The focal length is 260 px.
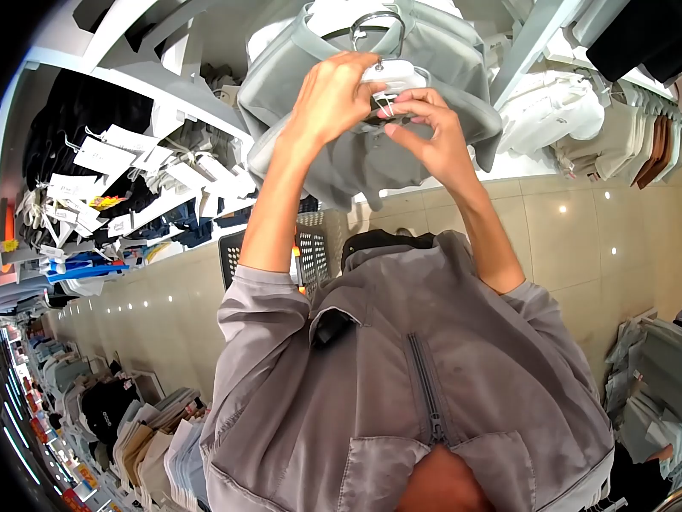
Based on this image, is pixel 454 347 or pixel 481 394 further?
pixel 454 347

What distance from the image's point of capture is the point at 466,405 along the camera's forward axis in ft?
0.594

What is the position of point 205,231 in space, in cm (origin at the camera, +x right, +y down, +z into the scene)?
(-86.6, -16.4, 151.6)

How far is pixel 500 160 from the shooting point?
1.177 m

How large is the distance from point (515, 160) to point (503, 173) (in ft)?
0.376

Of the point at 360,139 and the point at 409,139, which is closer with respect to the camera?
the point at 409,139

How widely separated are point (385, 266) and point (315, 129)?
0.816 ft

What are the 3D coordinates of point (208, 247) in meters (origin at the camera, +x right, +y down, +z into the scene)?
(-0.988, -0.074, 1.778)

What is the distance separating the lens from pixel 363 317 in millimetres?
336

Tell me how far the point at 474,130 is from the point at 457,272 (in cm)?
24.9

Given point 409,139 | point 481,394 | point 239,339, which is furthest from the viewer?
point 239,339

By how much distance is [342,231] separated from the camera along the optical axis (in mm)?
1491

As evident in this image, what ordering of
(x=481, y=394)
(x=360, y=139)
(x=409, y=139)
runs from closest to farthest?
(x=481, y=394)
(x=409, y=139)
(x=360, y=139)

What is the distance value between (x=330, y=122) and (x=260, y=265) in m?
0.172

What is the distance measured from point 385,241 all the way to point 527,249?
3.788 ft

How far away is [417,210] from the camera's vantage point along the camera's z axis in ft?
4.539

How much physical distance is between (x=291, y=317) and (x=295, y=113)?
24.9 cm

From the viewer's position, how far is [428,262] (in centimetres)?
40.5

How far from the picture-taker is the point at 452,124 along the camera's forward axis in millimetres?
231

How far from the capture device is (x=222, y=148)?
0.660m

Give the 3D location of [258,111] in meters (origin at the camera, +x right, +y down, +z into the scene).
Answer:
(-0.161, -0.272, 0.428)

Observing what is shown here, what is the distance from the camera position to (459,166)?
0.235 metres
